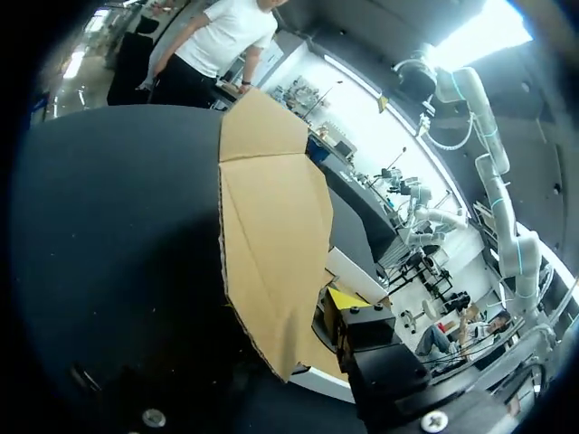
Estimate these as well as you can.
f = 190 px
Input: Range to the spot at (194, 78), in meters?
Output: 0.725 m
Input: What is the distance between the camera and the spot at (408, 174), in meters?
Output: 3.976 m
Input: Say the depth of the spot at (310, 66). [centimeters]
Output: 351.3 cm
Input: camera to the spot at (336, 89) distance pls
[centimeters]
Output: 365.1 cm
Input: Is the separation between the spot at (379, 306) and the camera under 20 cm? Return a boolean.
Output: true
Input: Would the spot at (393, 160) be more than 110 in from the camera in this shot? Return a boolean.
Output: true
